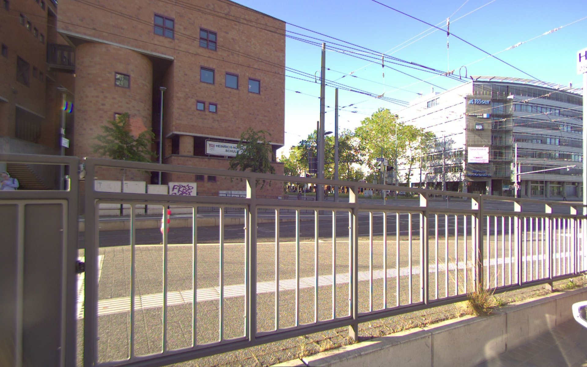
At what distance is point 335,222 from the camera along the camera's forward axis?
12.4 meters

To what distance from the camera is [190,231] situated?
9158 millimetres

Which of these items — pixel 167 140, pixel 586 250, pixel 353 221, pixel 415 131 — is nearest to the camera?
pixel 586 250

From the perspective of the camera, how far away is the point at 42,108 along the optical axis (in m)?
31.3

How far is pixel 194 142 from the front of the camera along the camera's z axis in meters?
35.1

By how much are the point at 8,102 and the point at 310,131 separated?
54101mm

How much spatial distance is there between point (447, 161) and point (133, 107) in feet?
219

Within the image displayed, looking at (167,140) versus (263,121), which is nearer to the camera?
(167,140)

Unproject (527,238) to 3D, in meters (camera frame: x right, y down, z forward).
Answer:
(2.45, 0.53, 3.18)

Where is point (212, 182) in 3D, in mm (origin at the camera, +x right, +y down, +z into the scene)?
(-8322, -317, 29989)

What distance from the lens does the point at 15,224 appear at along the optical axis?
333 inches

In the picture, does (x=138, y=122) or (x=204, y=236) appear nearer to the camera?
(x=204, y=236)

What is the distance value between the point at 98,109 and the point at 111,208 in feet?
56.4

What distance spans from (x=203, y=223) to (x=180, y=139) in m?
20.0

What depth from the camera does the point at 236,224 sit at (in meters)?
11.6

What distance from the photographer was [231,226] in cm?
1079

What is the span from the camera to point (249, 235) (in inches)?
344

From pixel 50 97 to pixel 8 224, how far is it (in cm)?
3366

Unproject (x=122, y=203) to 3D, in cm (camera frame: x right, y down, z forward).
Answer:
(-702, 69, 1216)

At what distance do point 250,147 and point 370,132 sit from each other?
5035cm

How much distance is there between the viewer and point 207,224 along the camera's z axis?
36.9 ft

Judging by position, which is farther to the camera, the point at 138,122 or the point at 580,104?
the point at 138,122

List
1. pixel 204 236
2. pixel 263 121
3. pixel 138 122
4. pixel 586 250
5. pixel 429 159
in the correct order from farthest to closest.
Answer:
pixel 429 159 > pixel 263 121 > pixel 138 122 > pixel 204 236 > pixel 586 250
